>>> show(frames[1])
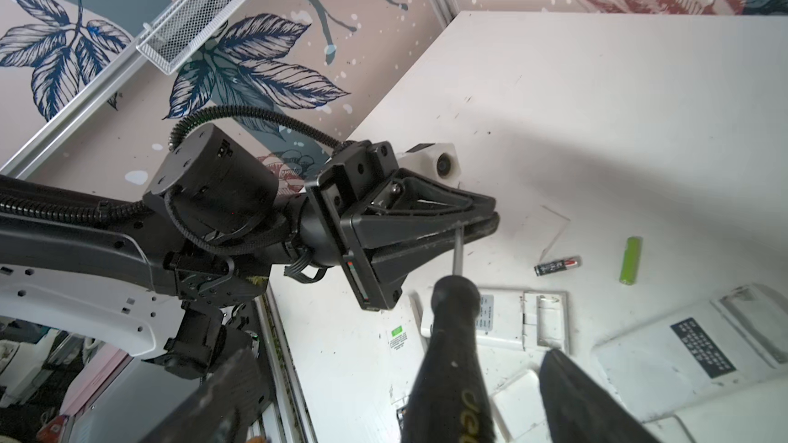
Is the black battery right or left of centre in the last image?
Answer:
right
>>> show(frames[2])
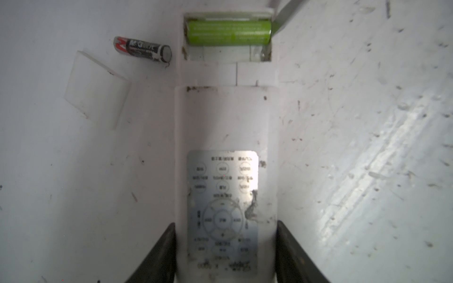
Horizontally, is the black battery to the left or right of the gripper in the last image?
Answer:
left
